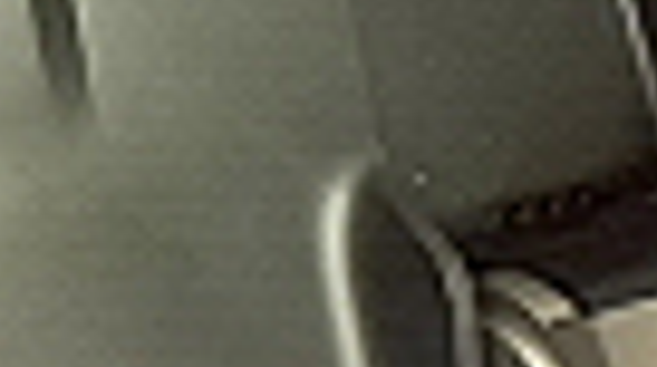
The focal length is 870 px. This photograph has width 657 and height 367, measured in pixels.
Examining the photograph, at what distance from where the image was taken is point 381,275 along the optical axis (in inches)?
14.58

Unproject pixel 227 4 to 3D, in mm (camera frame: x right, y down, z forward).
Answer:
(-43, -75, 359)

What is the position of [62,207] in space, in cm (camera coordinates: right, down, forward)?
(-10.3, 0.9, 32.7)

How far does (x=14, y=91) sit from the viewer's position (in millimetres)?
318

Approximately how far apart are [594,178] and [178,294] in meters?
0.242

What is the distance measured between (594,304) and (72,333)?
204 mm

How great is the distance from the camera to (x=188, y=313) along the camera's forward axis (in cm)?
34.7

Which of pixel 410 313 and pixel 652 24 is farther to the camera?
pixel 652 24

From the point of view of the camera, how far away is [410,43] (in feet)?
1.426

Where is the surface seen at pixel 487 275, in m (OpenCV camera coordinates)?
(0.067, 0.039, 0.380)

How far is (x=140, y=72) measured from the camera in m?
0.341

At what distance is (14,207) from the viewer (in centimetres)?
31.9

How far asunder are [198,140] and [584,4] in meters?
0.244

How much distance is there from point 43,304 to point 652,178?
333mm

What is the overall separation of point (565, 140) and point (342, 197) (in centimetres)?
15.2

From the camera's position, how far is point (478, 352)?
0.357 metres

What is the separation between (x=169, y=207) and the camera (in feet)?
1.131

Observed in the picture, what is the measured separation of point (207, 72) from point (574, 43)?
21.9 cm

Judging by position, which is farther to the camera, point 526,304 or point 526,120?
point 526,120

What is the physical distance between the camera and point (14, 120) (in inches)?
12.55
